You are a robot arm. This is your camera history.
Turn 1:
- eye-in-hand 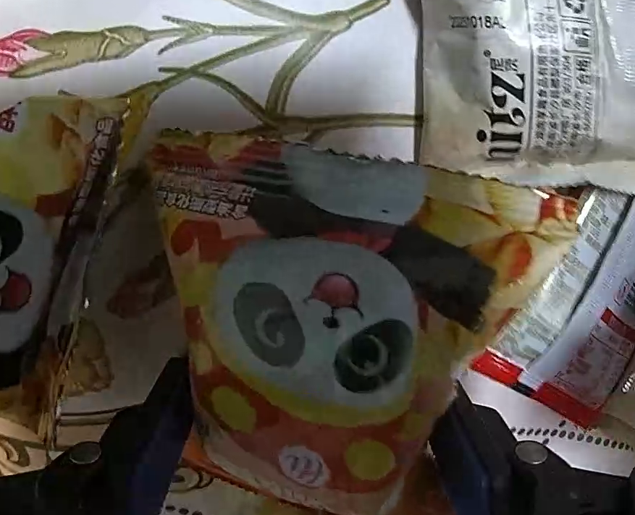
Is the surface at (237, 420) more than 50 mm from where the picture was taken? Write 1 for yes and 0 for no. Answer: 1
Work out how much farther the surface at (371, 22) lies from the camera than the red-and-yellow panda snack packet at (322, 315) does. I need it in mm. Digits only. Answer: 39
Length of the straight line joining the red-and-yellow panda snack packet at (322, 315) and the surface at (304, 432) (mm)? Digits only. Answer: 23
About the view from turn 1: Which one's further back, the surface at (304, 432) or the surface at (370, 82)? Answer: surface at (370, 82)
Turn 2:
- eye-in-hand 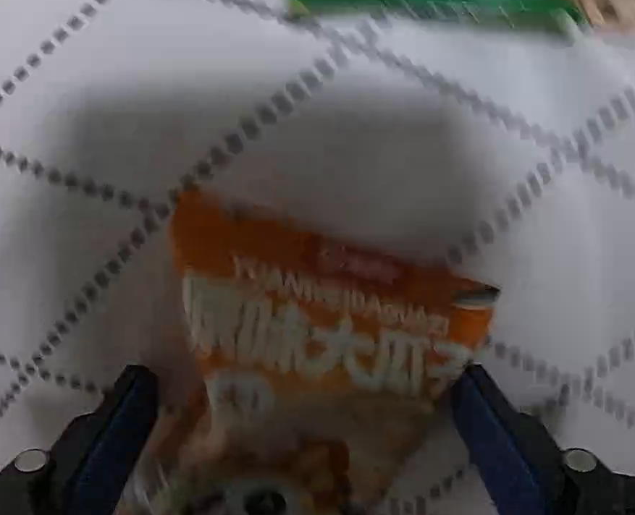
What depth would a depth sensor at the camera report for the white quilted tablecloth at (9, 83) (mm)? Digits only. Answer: 85
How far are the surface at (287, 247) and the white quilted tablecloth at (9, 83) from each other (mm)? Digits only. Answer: 81
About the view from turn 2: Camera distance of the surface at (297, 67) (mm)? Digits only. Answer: 84
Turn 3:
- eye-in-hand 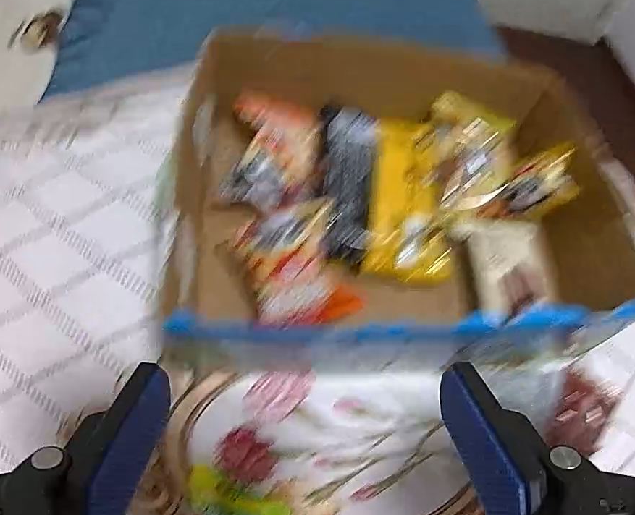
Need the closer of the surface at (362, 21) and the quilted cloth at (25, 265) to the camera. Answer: quilted cloth at (25, 265)
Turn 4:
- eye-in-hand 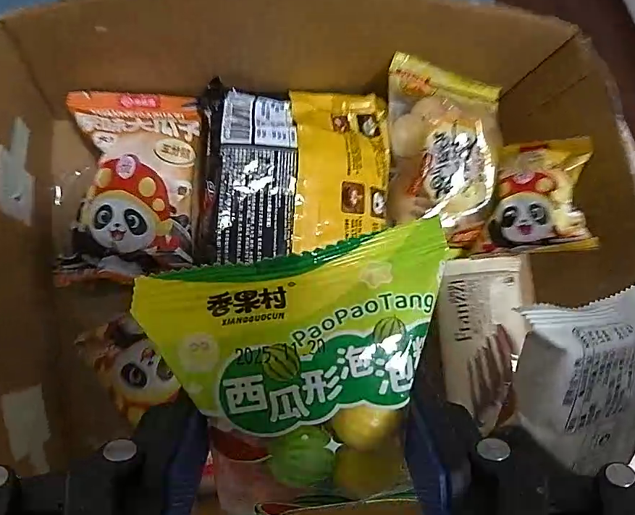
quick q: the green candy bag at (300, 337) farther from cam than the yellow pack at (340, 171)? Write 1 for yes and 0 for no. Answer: 0
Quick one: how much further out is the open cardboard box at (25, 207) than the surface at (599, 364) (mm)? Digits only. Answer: 88
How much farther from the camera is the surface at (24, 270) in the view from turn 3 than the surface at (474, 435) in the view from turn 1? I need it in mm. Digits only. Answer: 210
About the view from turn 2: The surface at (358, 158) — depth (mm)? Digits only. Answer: 91
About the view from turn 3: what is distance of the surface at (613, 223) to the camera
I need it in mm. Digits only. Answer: 307
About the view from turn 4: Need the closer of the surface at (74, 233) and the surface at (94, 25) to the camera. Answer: surface at (94, 25)
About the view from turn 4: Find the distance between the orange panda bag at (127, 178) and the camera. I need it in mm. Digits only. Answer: 211
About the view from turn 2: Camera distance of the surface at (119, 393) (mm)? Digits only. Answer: 92
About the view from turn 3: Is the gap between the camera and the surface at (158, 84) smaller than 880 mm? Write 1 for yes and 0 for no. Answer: 1
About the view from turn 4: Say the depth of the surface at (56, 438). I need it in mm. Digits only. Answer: 188
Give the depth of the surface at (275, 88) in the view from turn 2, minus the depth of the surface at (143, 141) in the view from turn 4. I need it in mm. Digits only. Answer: -128
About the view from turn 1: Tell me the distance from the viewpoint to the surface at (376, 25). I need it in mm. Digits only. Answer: 112
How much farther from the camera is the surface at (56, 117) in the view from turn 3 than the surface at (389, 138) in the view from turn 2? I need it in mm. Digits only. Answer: 309
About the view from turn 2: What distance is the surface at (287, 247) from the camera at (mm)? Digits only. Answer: 94
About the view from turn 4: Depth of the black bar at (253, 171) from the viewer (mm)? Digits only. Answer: 222
